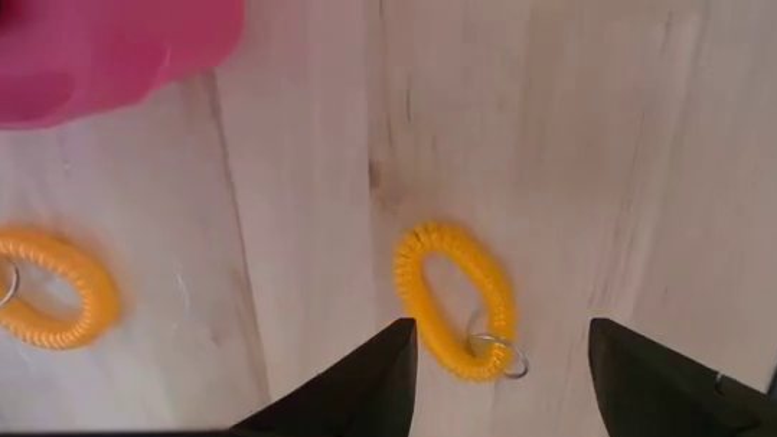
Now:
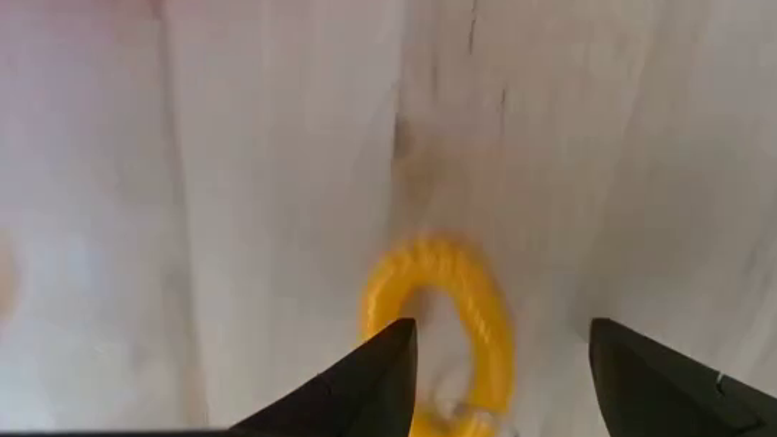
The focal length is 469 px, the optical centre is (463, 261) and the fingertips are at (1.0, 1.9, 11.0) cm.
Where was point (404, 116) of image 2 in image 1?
[374, 160]
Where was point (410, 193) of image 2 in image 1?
[385, 208]
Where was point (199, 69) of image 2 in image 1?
[244, 148]
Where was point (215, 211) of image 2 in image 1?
[264, 235]
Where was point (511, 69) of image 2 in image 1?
[436, 126]
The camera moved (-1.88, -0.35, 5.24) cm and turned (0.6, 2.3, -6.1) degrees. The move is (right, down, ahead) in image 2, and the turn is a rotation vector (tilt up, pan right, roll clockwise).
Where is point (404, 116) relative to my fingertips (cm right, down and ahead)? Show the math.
In image 1: (374, 160)
Lens distortion: small
Without the rotation = (374, 160) rotated by (-0.6, -2.3, 6.1) degrees = (366, 154)
Disparity in x = 366 - 404 = -38 px
Pixels from centre = 366 - 463 = -97 px
Depth = (focal length * move right - pixels from centre * move ahead) / disparity = (469 * (-1.88) - (-97) * 5.24) / (-38) = (-881.72 - (-508.28)) / (-38) = -373.44 / (-38) = 9.8 cm
Right of the camera = (x - centre x) * depth / focal length = (404 - 463) * 9.8 / 469 = -1.2 cm
Down from the camera = (y - centre y) * depth / focal length = (116 - 261) * 9.8 / 469 = -3.0 cm
From the fingertips = (right, down, depth) - fingertips = (-1.2, -3.0, 9.8) - (1.0, 1.9, 11.0) = (-2.2, -4.9, -1.2) cm
Between the fingers? no
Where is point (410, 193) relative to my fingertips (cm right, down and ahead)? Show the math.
In image 1: (385, 208)
Lens distortion: small
Without the rotation = (385, 208) rotated by (-0.6, -2.3, 6.1) degrees = (372, 204)
Disparity in x = 372 - 410 = -38 px
Pixels from centre = 372 - 463 = -91 px
Depth = (focal length * move right - pixels from centre * move ahead) / disparity = (469 * (-1.88) - (-91) * 5.24) / (-38) = (-881.72 - (-476.84)) / (-38) = -404.88 / (-38) = 10.7 cm
Right of the camera = (x - centre x) * depth / focal length = (410 - 463) * 10.7 / 469 = -1.2 cm
Down from the camera = (y - centre y) * depth / focal length = (193 - 261) * 10.7 / 469 = -1.6 cm
From the fingertips = (right, down, depth) - fingertips = (-1.2, -1.6, 10.7) - (1.0, 1.9, 11.0) = (-2.2, -3.5, -0.3) cm
Between the fingers? no
